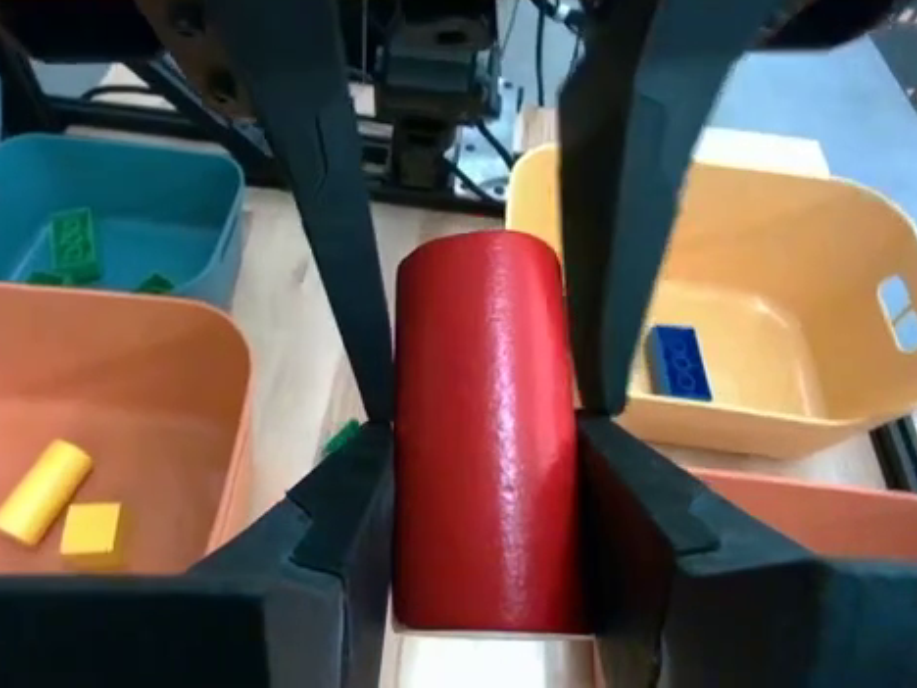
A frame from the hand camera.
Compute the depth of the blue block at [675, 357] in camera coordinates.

roughly 46.5 centimeters

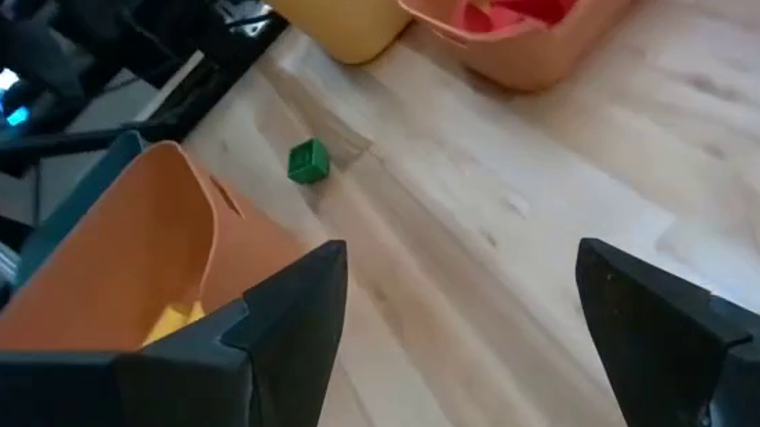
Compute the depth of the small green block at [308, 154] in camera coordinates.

roughly 41.6 centimeters

